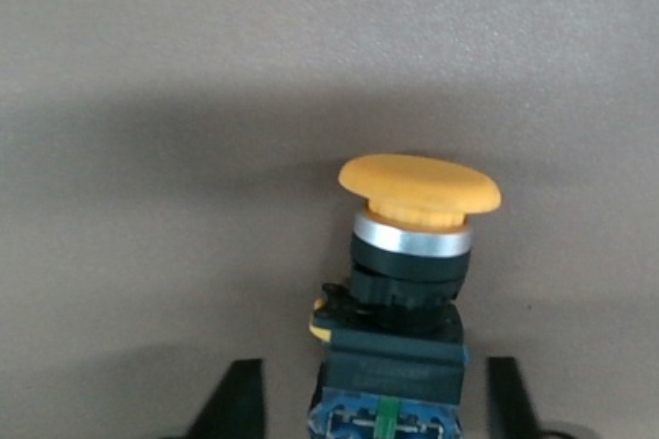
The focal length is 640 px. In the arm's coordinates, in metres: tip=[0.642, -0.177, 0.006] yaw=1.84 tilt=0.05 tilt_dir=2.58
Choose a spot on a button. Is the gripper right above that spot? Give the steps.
Button: pixel (397, 326)
Going straight down, the gripper lands at: (373, 387)
Gap right in the picture: about 0.006 m
Gap up in the picture: about 0.017 m
Picture right, in the arm's axes = (cos(yaw), sin(yaw)) = (cos(1.84), sin(1.84)) = (-0.266, 0.964)
Picture up, in the arm's axes = (-sin(yaw), cos(yaw)) = (-0.964, -0.266)
Move = gap right * picture right + gap up * picture up = 0.006 * (-0.266, 0.964) + 0.017 * (-0.964, -0.266) = (-0.018, 0.001) m
Target = tip + move = (0.642, -0.177) + (-0.018, 0.001) = (0.624, -0.176) m
Length of the move = sqrt((-0.018)^2 + 0.001^2) = 0.018 m
Lined up (within 0.02 m)? 0.018 < 0.02, so yes
